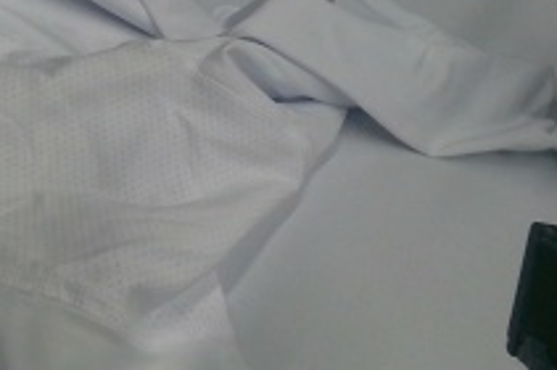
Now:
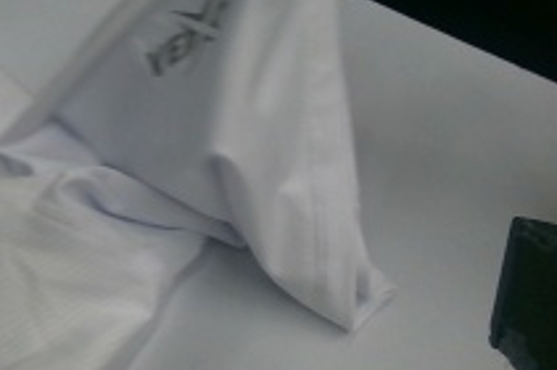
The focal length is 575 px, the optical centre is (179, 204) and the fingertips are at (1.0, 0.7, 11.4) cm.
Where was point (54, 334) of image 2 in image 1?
[211, 188]
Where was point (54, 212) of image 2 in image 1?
[218, 74]
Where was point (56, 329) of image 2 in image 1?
[213, 183]
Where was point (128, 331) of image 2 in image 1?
[280, 193]
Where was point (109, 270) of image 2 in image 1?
[263, 138]
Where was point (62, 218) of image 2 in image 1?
[225, 80]
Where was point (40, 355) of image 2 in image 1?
[200, 201]
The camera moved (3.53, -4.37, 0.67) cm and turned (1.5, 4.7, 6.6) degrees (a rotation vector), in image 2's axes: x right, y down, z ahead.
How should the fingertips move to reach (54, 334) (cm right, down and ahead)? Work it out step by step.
Same point in image 1: (211, 188)
Lens distortion: small
Without the rotation = (211, 188) rotated by (-1.5, -4.7, -6.6) degrees = (163, 202)
Disparity in y = 202 - 334 = -132 px
Pixels from centre = 202 - 204 = -2 px
Depth = (focal length · move down - pixels from centre · move ahead) / disparity = (575 · (-4.37) - (-2) · 0.67) / (-132) = (-2512.75 - (-1.34)) / (-132) = -2511.41 / (-132) = 19.0 cm
Right of the camera = (x - centre x) · depth / focal length = (54 - 179) · 19.0 / 575 = -4.1 cm
Down from the camera = (y - centre y) · depth / focal length = (334 - 204) · 19.0 / 575 = 4.3 cm
Offset = (right, down, depth) - fingertips = (-4.1, 4.3, 19.0) - (1.0, 0.7, 11.4) = (-5.1, 3.6, 7.6) cm
Would closing now pinch that exact spot? no
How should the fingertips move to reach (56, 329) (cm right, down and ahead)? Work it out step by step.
Same point in image 1: (213, 183)
Lens distortion: small
Without the rotation = (213, 183) rotated by (-1.5, -4.7, -6.6) degrees = (164, 197)
Disparity in y = 197 - 329 = -132 px
Pixels from centre = 197 - 204 = -7 px
Depth = (focal length · move down - pixels from centre · move ahead) / disparity = (575 · (-4.37) - (-7) · 0.67) / (-132) = (-2512.75 - (-4.69)) / (-132) = -2508.06 / (-132) = 19.0 cm
Right of the camera = (x - centre x) · depth / focal length = (56 - 179) · 19.0 / 575 = -4.1 cm
Down from the camera = (y - centre y) · depth / focal length = (329 - 204) · 19.0 / 575 = 4.1 cm
Offset = (right, down, depth) - fingertips = (-4.1, 4.1, 19.0) - (1.0, 0.7, 11.4) = (-5.1, 3.4, 7.6) cm
Would closing now pinch that exact spot? no
